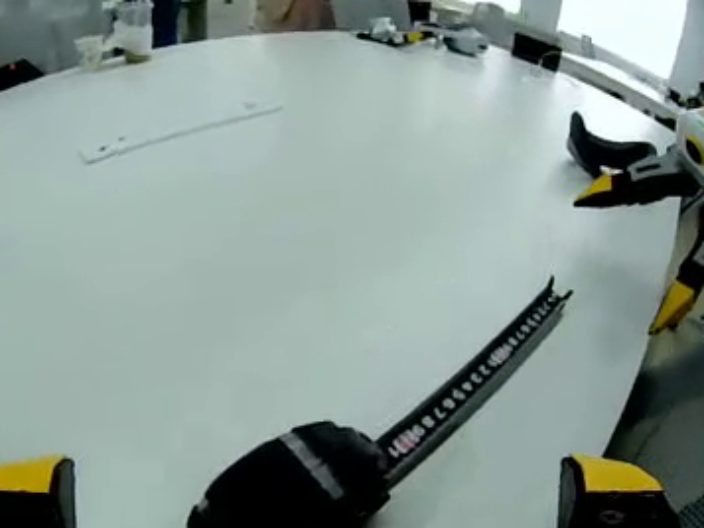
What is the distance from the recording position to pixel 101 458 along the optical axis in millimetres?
189

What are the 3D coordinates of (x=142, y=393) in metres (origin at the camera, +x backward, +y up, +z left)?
(-0.229, -0.081, 0.130)

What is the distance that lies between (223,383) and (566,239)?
403 millimetres

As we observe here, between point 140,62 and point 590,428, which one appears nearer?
point 590,428

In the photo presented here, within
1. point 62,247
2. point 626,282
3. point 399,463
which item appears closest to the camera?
point 399,463

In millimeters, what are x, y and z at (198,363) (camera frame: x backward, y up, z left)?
(-254, -65, 100)

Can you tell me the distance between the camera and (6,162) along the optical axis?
41.7cm

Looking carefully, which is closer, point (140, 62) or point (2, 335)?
point (2, 335)

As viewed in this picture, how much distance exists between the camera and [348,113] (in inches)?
25.30

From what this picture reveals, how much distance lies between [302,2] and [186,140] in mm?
1246

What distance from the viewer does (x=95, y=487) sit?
17.5cm

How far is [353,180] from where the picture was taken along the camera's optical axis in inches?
18.40

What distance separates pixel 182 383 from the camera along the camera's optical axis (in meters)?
0.241

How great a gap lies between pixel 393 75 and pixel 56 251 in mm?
798

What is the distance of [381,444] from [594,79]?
310.5 cm

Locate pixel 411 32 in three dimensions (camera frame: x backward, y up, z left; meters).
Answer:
(-1.147, 0.719, -0.191)

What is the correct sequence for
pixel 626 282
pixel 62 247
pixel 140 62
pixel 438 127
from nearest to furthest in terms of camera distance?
1. pixel 62 247
2. pixel 626 282
3. pixel 438 127
4. pixel 140 62

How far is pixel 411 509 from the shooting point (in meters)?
0.202

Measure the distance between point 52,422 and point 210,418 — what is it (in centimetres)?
10.5

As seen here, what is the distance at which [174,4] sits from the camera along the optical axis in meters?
2.068

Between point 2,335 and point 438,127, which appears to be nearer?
point 2,335

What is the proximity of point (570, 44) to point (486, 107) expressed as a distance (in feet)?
12.519

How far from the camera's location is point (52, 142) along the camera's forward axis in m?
0.465
